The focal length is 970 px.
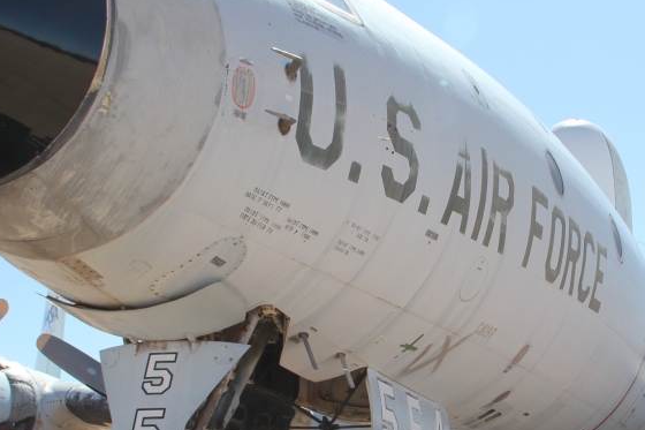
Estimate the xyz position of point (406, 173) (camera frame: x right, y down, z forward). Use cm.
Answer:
(51, -25, 582)

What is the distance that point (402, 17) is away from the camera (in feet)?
22.9

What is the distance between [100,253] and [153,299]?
0.48 m

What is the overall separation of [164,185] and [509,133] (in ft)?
10.7

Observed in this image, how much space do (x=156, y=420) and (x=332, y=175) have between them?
5.44ft

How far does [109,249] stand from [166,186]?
1.58 ft

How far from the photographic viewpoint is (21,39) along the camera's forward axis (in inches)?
173

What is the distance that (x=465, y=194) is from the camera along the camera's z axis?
6288 mm

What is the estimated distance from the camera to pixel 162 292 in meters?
5.35

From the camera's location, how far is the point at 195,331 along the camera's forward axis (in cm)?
562

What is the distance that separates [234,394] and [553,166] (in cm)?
362

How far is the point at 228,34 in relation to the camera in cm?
516

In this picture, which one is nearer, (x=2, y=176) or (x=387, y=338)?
(x=2, y=176)

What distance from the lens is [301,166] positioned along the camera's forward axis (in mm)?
5259

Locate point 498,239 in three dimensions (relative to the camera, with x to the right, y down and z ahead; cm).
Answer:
(121, 17, 659)

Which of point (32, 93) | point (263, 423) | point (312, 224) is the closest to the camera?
point (32, 93)

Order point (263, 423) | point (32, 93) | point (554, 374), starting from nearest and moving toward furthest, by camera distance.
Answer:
point (32, 93), point (263, 423), point (554, 374)

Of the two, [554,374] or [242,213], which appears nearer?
[242,213]

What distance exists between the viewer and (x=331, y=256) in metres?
5.53

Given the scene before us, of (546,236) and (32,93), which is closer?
(32,93)

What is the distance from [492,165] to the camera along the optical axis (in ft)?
22.0

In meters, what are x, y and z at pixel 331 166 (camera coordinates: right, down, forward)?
(0.05, -0.26, 5.40)

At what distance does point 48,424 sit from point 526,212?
32.1ft
